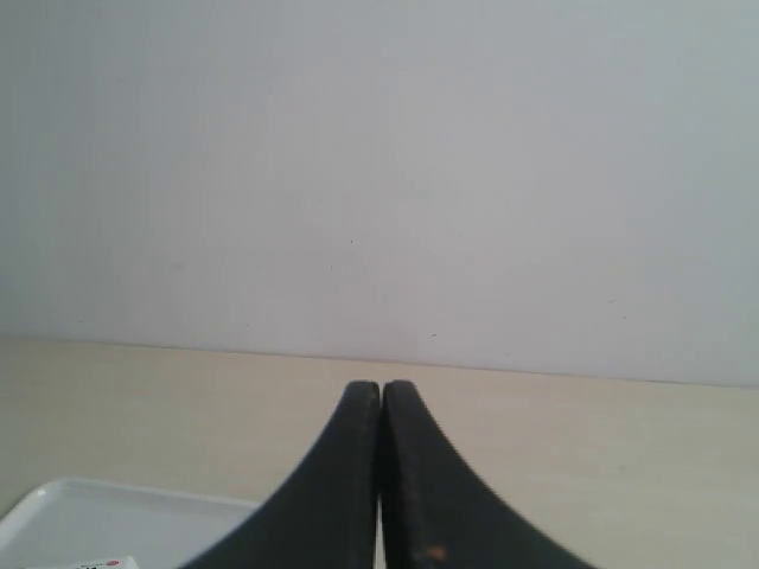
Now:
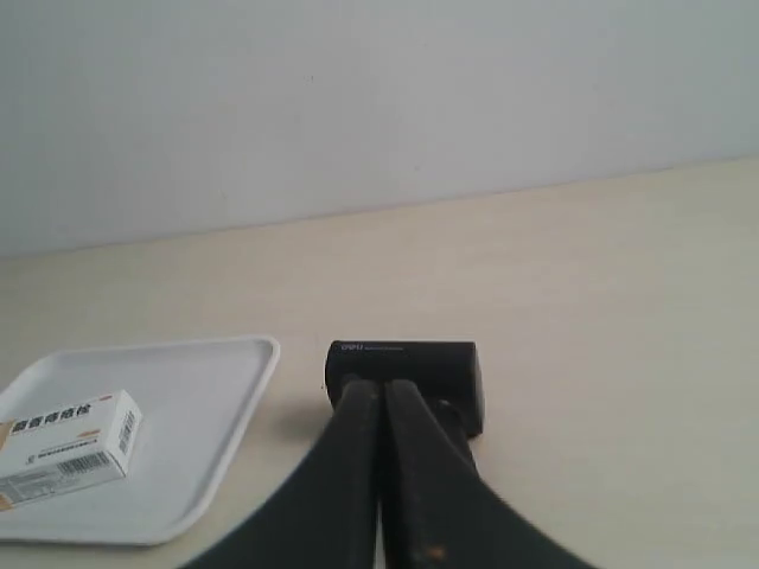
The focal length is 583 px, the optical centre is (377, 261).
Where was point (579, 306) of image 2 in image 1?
[581, 534]
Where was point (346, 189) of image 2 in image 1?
[368, 337]
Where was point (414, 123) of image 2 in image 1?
[442, 295]
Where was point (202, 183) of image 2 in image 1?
[231, 307]
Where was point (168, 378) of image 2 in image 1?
[174, 534]
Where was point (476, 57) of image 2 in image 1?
[509, 252]
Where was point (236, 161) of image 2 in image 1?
[268, 295]
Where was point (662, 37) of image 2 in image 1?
[684, 269]
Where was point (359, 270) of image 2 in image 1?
hidden
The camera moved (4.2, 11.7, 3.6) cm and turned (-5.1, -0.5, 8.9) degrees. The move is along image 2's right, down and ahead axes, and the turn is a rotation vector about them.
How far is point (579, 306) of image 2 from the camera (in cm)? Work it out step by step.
Same point in image 1: (581, 534)
Lens distortion: small
Without the rotation = (581, 534) rotated by (5.1, 0.5, -8.9) degrees = (614, 440)
Shift in y = 440 - 306 = 134 px
Pixels from centre = 440 - 261 = 179 px
Depth = (focal length · move down - pixels from centre · move ahead) / shift = (583 · 11.7 - 179 · 3.6) / 134 = (6821.1 - 644.4) / 134 = 6176.7 / 134 = 46.1 cm
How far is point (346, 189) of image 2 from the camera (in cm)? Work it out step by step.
Same point in image 1: (368, 337)
Lens distortion: small
Without the rotation = (368, 337) rotated by (5.1, 0.5, -8.9) degrees = (381, 285)
Shift in y = 285 - 189 = 96 px
Pixels from centre = 285 - 261 = 24 px
Depth = (focal length · move down - pixels from centre · move ahead) / shift = (583 · 11.7 - 24 · 3.6) / 96 = (6821.1 - 86.4) / 96 = 6734.7 / 96 = 70.2 cm
